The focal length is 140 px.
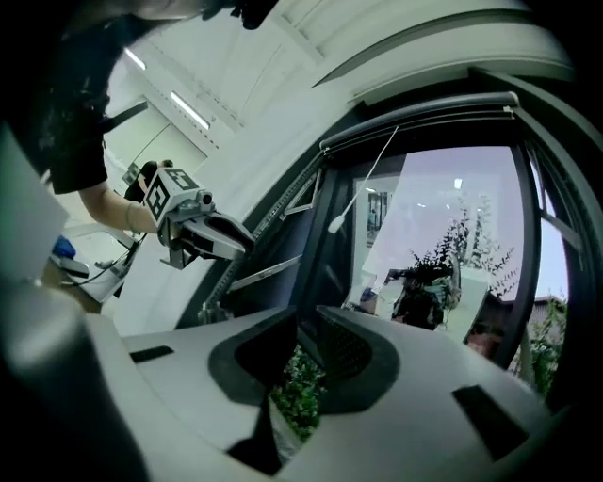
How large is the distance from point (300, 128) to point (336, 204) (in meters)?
0.399

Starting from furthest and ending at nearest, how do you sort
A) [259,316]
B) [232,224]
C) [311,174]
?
[311,174] > [232,224] > [259,316]

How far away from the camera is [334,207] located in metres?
0.638

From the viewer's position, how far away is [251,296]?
524 mm

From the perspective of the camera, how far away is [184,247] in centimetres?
18.8

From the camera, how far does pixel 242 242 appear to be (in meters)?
0.225

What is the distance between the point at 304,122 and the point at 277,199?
0.419m

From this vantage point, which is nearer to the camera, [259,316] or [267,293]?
[259,316]

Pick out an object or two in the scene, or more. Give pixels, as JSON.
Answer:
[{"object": "white pull knob", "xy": [336, 225]}]

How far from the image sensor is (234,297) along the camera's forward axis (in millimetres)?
489

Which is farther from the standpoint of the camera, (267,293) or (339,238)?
(339,238)

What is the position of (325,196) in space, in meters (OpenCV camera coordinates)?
(0.105, -0.180, 0.605)

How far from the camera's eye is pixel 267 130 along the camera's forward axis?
48.6 centimetres

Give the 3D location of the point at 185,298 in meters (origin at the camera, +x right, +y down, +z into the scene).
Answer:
(-0.429, 0.228, 0.415)

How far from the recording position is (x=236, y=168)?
1.494 ft

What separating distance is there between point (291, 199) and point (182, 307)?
58.8 centimetres

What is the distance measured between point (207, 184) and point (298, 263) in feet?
1.482

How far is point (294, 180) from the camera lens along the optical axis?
539 millimetres
